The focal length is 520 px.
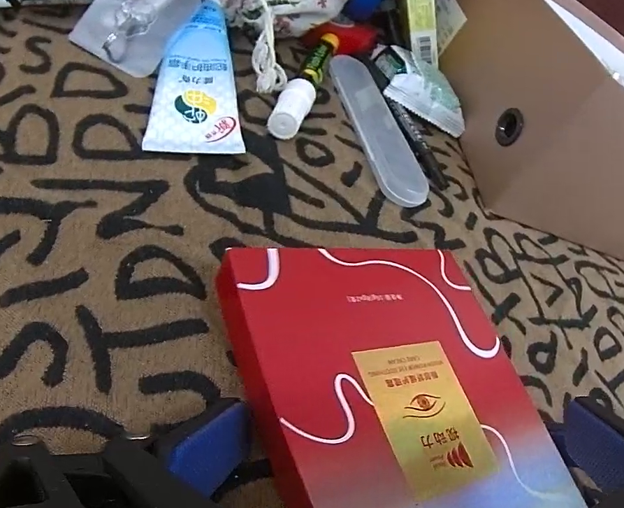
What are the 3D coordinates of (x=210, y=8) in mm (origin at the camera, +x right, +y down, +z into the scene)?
(-63, -139, 272)

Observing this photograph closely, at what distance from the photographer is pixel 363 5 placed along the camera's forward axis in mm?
363

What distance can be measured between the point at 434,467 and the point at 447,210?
0.178 meters

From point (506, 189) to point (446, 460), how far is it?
0.210 metres

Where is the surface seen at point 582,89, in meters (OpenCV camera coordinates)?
(0.149, -0.097, 0.257)

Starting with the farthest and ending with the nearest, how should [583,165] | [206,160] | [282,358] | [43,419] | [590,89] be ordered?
1. [583,165]
2. [590,89]
3. [206,160]
4. [282,358]
5. [43,419]

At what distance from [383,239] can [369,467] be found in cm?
13.0

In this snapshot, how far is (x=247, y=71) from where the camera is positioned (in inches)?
11.44

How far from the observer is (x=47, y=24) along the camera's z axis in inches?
9.52

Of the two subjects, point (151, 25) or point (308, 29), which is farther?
point (308, 29)

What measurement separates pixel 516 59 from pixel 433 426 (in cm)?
26.8

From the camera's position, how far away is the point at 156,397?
14.8cm

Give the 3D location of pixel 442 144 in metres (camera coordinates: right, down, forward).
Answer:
(0.089, -0.076, 0.348)

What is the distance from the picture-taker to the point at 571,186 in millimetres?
303

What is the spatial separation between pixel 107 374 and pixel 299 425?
0.060 metres

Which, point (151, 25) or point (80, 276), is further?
point (151, 25)

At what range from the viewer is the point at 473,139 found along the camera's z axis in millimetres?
348

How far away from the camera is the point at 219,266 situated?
0.179 metres

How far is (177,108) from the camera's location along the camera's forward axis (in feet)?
0.768

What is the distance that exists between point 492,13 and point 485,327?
0.276 metres

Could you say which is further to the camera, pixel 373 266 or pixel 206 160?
pixel 206 160

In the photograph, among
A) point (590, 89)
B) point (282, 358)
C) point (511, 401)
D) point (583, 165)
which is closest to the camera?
point (282, 358)

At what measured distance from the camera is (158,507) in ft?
0.244
